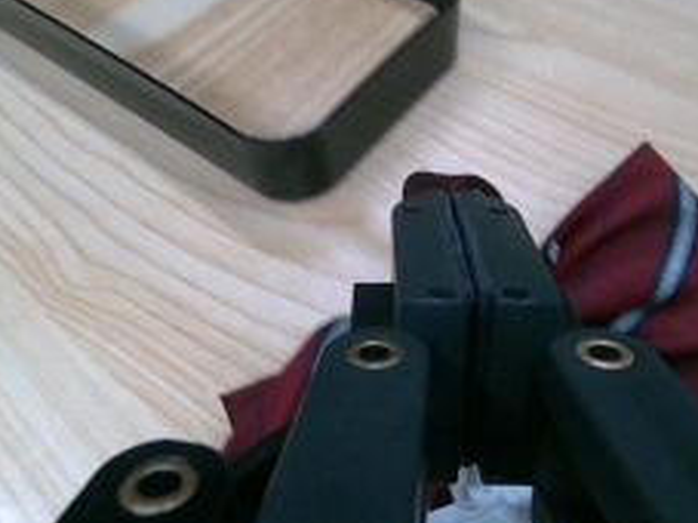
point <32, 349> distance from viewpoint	0.198 m
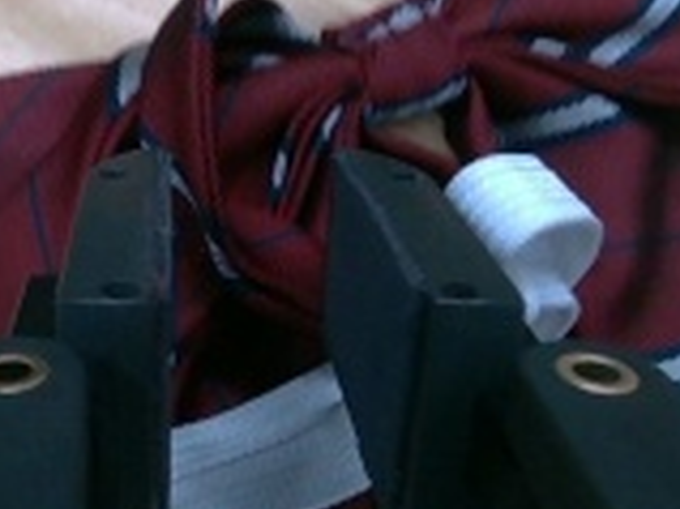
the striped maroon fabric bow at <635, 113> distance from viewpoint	0.141 m
